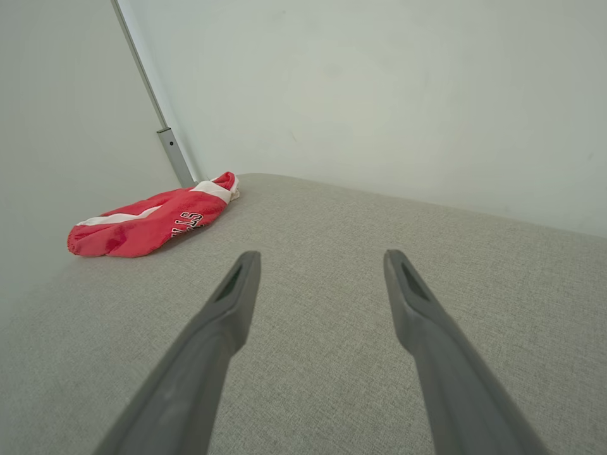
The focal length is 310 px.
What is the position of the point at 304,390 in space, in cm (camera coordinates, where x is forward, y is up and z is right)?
(20.4, -10.8, 0.1)

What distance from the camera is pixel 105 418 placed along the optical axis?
232 mm

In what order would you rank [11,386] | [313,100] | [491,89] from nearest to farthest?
[11,386]
[491,89]
[313,100]

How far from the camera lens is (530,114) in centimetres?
37.9

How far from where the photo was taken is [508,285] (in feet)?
0.783

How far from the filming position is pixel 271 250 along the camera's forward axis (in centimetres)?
34.3

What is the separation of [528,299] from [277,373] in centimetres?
19.8

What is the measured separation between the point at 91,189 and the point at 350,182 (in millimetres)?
724

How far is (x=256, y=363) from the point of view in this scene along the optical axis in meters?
0.230

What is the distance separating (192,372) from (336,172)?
619 millimetres

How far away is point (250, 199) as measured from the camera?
480mm

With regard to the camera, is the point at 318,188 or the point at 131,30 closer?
the point at 318,188

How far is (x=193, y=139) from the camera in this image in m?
0.984

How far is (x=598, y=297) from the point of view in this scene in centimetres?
21.3

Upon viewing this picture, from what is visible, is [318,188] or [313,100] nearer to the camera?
[318,188]

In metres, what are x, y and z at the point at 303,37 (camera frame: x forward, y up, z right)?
(0.553, 0.341, 0.000)

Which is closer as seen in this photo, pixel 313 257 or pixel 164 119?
pixel 313 257

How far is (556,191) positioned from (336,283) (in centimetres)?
36.0

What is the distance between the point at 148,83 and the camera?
919 millimetres

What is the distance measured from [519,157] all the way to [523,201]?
0.232ft

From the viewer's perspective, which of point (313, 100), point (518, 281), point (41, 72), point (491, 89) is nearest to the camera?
point (518, 281)

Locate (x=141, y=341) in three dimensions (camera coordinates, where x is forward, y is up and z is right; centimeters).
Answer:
(28.1, -10.0, -14.1)

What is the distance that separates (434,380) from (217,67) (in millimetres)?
826
